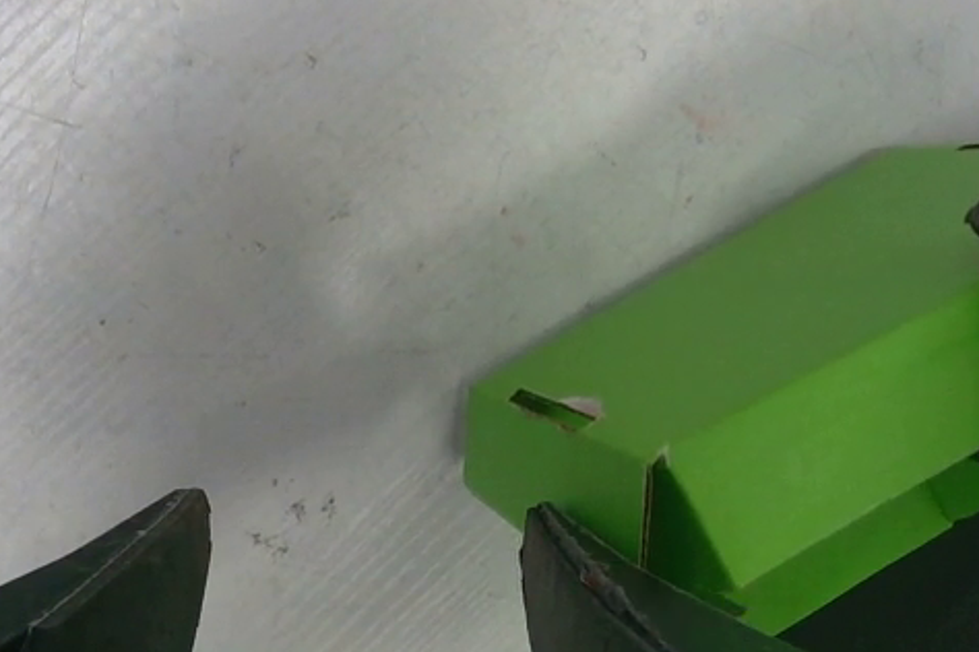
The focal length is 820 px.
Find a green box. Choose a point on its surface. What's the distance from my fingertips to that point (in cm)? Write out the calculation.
Where the fingertips would meet: at (362, 515), depth ~ 14.9 cm
Green box: at (763, 424), depth ~ 13.2 cm
Ahead = object depth - fingertip depth = 13.2 - 14.9 = -1.7 cm
Right of the fingertips ~ 6.6 cm
Down from the fingertips ~ -1.7 cm
Straight-line distance = sqrt(ahead**2 + right**2 + down**2) = sqrt((-1.7)**2 + 6.6**2 + (-1.7)**2) = 7.0 cm
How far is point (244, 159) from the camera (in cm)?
16.9
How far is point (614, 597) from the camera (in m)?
0.095
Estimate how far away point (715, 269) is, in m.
0.192
